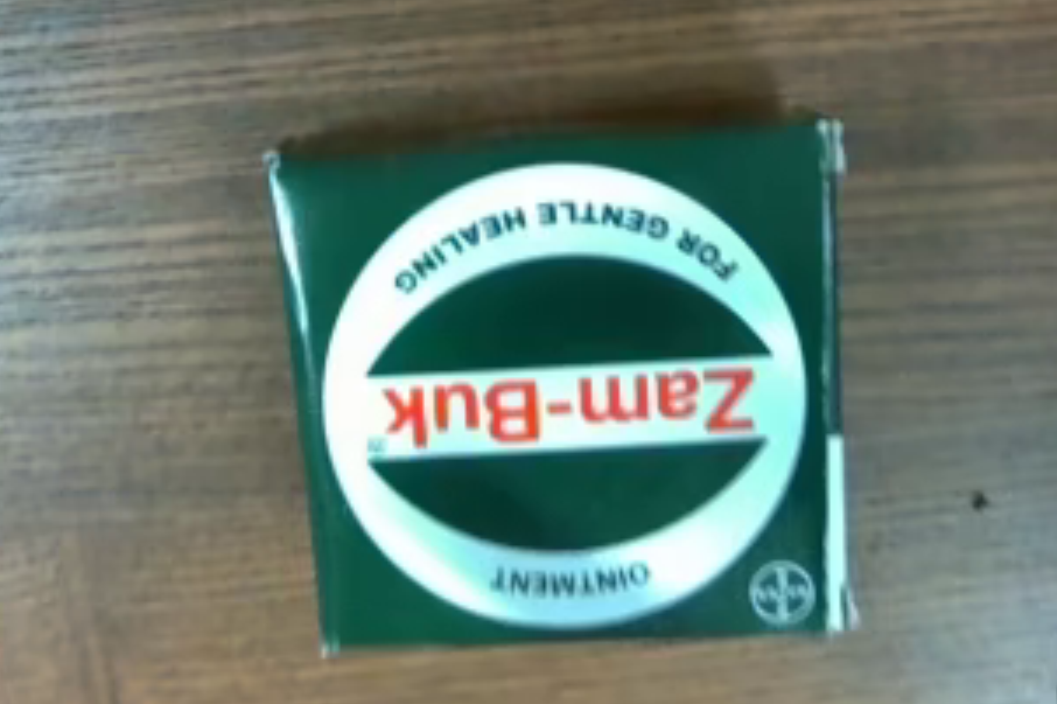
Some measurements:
How wide does the green box measure, in cm?
Answer:
6.2 cm
